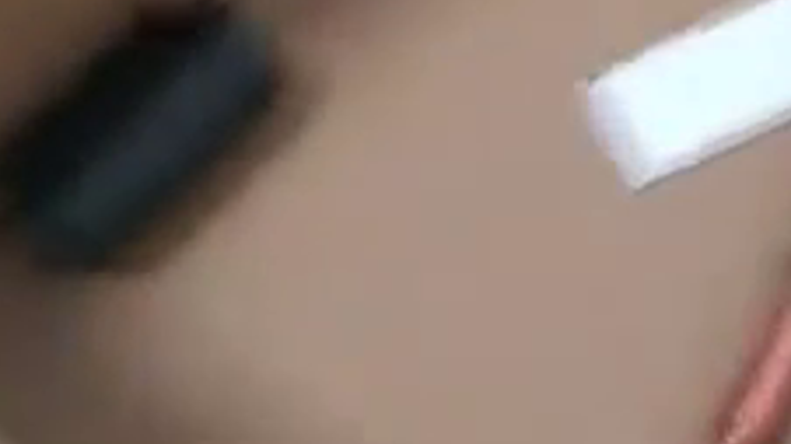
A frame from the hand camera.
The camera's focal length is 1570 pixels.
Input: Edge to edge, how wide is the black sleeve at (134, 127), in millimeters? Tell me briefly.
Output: The black sleeve at (134, 127) has a width of 20 millimetres.
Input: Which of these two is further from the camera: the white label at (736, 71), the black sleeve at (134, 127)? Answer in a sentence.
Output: Between the white label at (736, 71) and the black sleeve at (134, 127), the object deeper in the scene is the white label.
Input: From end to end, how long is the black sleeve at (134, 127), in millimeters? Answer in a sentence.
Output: Judging from the image, the black sleeve at (134, 127) is about 39 millimetres long.
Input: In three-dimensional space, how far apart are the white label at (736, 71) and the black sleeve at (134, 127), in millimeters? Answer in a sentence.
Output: From the white label at (736, 71) to the black sleeve at (134, 127) it is 93 millimetres.
